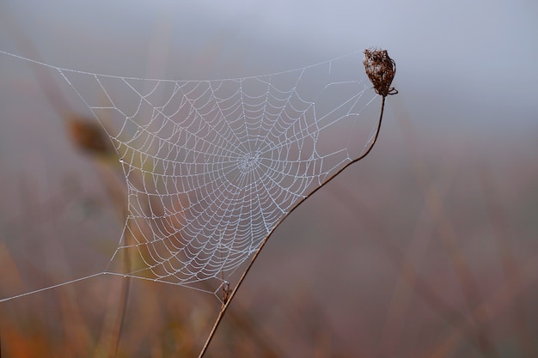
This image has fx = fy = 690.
1. The dried seed pod located at column 380, row 70 less wide than 4 centimetres? Return a boolean.
True
2. Need to know how long the dried seed pod located at column 380, row 70 is before moving on. Measure in cm. Leave out the unit.
4.0
3. Estimate the camera's range to the dried seed pod located at column 380, row 70. Measure in cm. Leave out the unit.
56.2
